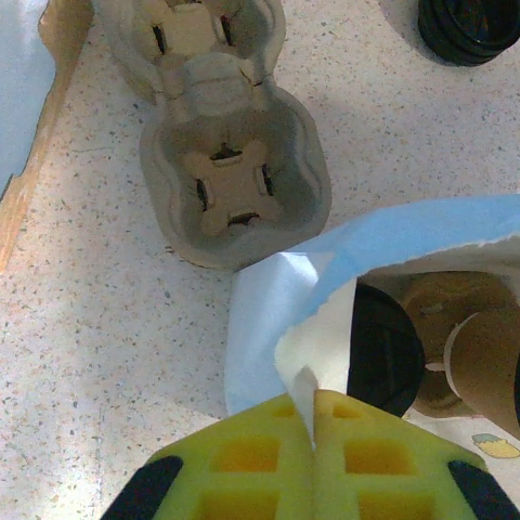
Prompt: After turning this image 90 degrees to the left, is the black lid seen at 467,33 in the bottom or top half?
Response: top

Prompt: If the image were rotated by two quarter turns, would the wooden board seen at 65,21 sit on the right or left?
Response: right

